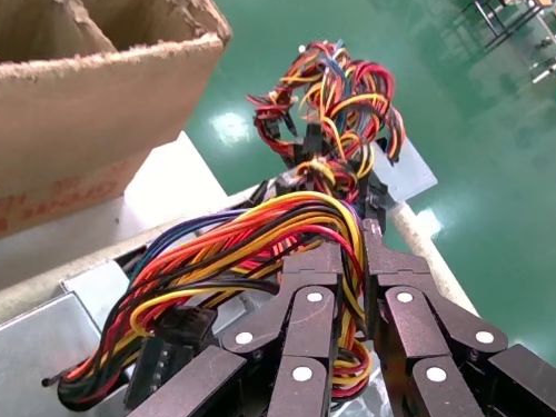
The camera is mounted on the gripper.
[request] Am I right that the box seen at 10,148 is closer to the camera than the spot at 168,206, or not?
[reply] Yes
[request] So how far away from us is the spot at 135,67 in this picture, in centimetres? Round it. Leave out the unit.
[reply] 35
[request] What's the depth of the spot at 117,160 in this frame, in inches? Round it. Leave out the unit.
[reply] 18
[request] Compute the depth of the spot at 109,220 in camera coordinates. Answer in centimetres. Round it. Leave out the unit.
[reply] 54
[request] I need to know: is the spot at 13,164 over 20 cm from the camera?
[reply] Yes
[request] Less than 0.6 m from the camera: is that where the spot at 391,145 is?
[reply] Yes
